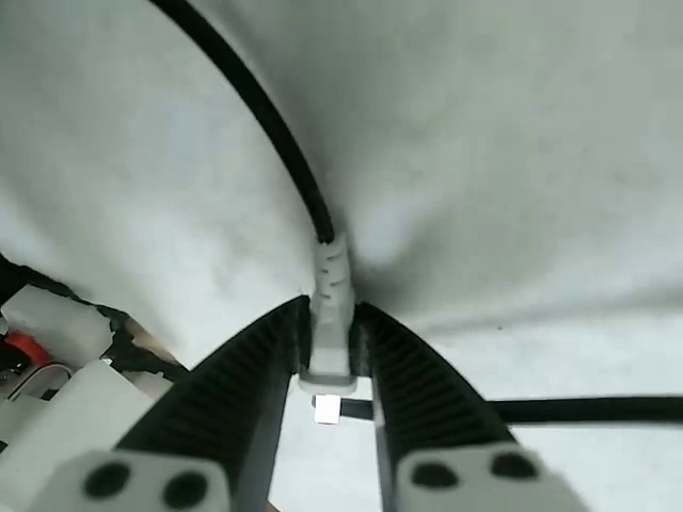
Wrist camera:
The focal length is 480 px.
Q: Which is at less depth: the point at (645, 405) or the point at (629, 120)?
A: point at (629, 120)
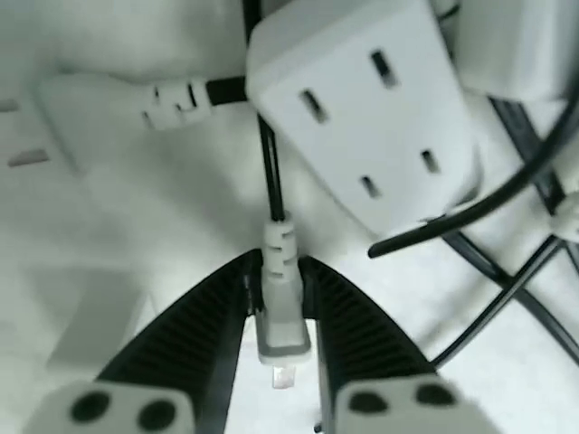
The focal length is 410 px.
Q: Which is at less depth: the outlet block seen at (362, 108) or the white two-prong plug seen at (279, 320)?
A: outlet block
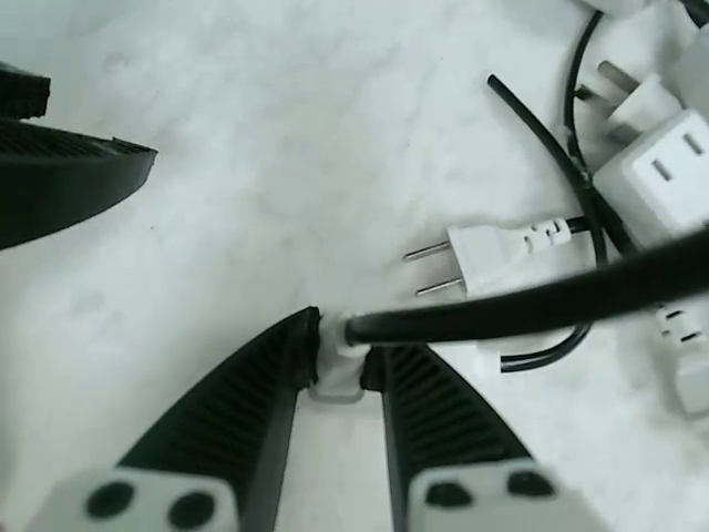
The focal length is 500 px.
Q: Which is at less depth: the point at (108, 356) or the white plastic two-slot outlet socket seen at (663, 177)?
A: white plastic two-slot outlet socket seen at (663, 177)
